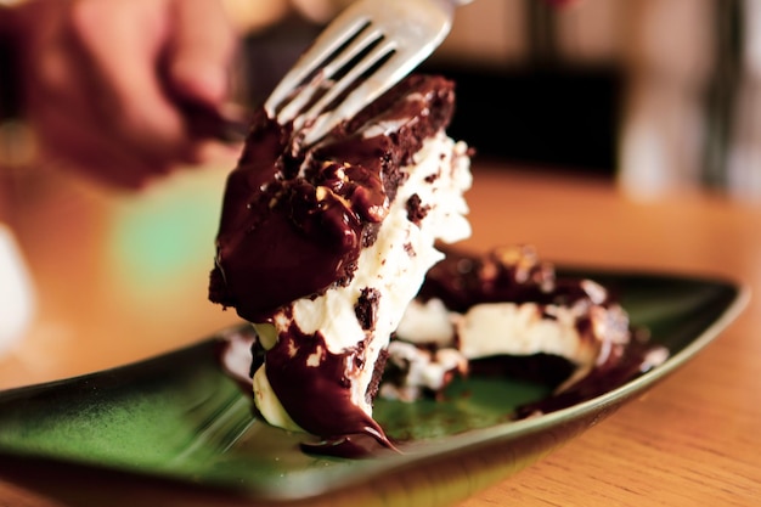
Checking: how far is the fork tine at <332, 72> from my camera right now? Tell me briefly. The estimated depth of the fork tine at <332, 72> from the camera is 0.336 meters.
